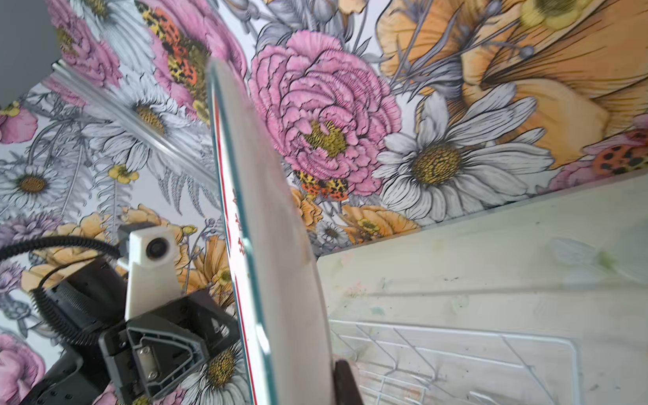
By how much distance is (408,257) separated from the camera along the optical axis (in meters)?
0.597

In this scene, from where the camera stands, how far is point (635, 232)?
0.315 meters

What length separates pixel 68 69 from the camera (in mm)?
777

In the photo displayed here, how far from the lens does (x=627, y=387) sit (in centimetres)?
24.3

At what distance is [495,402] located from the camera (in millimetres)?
312

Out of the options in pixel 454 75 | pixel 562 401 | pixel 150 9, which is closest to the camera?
pixel 562 401

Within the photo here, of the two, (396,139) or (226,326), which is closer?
(226,326)

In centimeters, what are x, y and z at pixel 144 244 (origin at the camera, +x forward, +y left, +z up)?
(23.6, 16.2, -3.6)

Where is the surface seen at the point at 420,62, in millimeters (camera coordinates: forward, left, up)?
(391, -136, 183)

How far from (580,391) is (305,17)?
1.823 feet

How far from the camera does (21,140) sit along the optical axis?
2.270 feet

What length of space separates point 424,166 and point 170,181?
2.494 ft

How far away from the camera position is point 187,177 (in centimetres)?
88.2

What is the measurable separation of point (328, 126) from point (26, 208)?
77.4 centimetres

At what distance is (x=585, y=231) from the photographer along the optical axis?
0.356 meters

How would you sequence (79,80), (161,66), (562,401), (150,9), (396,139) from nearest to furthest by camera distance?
(562,401)
(396,139)
(150,9)
(161,66)
(79,80)

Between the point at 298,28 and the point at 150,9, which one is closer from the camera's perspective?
the point at 298,28

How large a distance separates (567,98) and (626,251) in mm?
186

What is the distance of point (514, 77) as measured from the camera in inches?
13.98

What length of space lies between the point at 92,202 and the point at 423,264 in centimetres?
87.7

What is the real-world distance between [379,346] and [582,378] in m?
0.303

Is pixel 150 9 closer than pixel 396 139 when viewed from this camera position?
No

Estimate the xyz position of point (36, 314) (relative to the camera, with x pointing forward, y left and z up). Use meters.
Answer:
(0.610, 0.686, -0.250)
